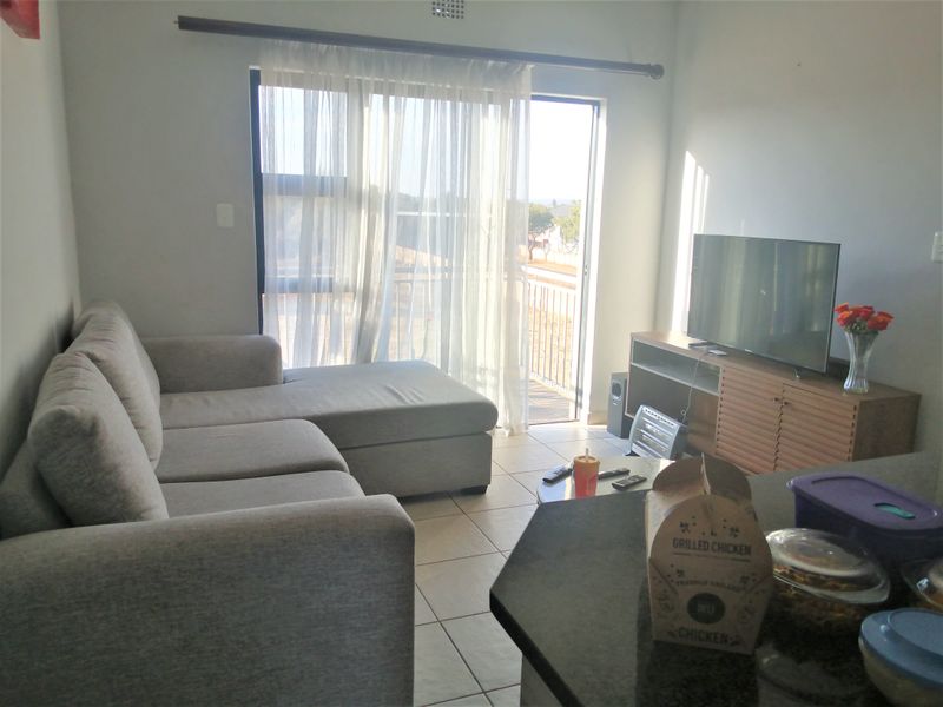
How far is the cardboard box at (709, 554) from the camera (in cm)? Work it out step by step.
Opposite edges: (705, 454), (711, 648)
Actual size ≈ 23.9 cm
Apparent size = √((711 - 705)² + (648 - 454)²) = 194 px
Focal length ≈ 710 px
Distance = focal length · actual size / apparent size = 710 · 23.9 / 194 = 87.5 cm
